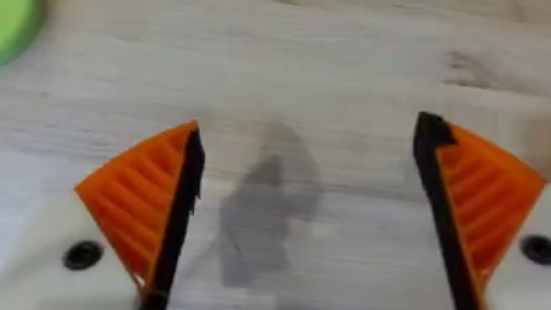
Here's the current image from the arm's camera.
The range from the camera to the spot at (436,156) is 0.18 m.
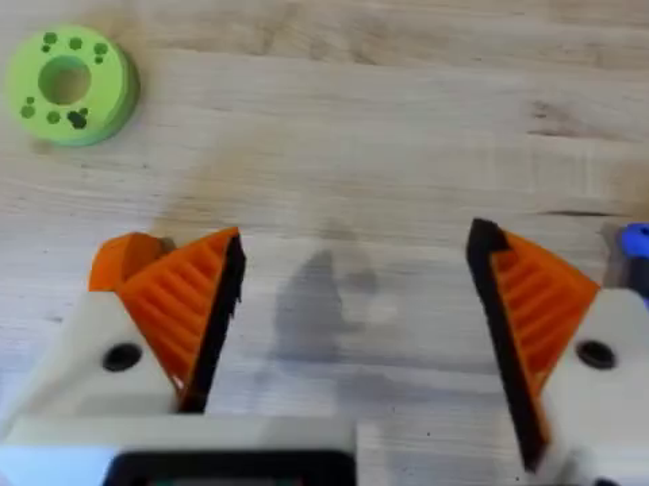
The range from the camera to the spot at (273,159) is 0.37 m.
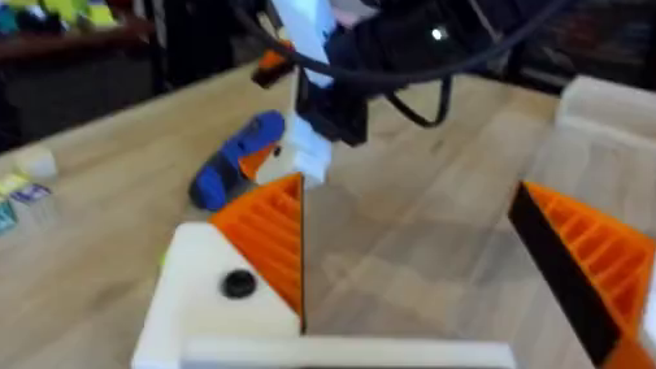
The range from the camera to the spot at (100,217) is 0.48 m.
